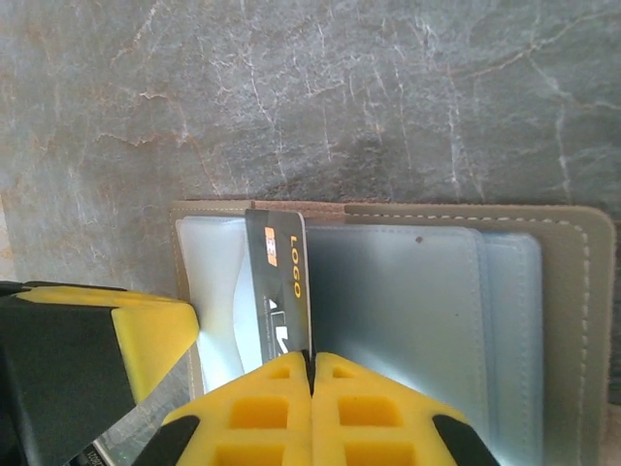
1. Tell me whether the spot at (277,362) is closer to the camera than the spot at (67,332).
Yes
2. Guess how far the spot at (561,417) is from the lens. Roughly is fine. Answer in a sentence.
Seen from the camera, the spot at (561,417) lies at a depth of 8 cm.
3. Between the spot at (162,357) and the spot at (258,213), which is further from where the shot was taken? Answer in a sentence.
Ranking the spot at (258,213) and the spot at (162,357) by depth, the farther comes out as the spot at (162,357).
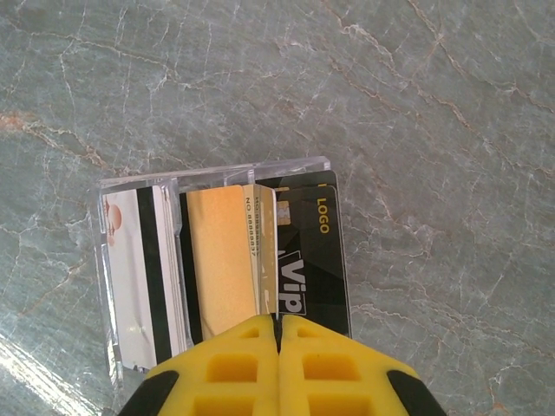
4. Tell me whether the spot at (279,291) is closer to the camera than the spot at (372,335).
Yes
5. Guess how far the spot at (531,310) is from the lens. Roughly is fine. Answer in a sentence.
Seen from the camera, the spot at (531,310) lies at a depth of 25 cm.
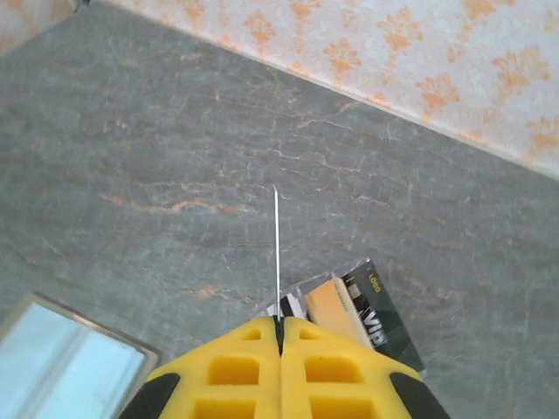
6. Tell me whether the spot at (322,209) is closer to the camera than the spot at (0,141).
Yes
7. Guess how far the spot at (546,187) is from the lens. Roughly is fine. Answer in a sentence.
Seen from the camera, the spot at (546,187) lies at a depth of 41 cm.
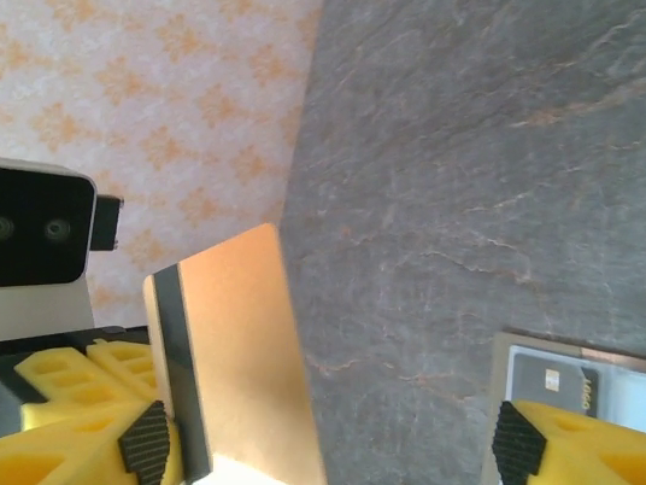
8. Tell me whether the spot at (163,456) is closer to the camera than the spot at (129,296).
Yes
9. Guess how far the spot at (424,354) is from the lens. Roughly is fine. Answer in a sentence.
Seen from the camera, the spot at (424,354) lies at a depth of 37 cm.
